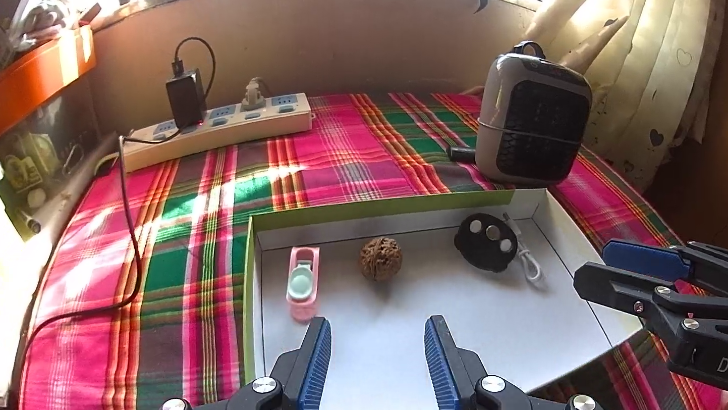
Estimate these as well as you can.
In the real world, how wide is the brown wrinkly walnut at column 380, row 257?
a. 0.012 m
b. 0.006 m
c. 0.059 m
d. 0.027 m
d
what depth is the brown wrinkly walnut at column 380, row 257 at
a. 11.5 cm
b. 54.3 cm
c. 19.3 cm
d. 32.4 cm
c
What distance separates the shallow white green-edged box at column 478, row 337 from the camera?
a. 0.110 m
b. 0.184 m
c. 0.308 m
b
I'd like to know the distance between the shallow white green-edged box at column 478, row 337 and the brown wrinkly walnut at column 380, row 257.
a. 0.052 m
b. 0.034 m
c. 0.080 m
c
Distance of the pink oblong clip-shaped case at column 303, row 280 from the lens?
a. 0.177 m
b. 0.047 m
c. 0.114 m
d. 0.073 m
a
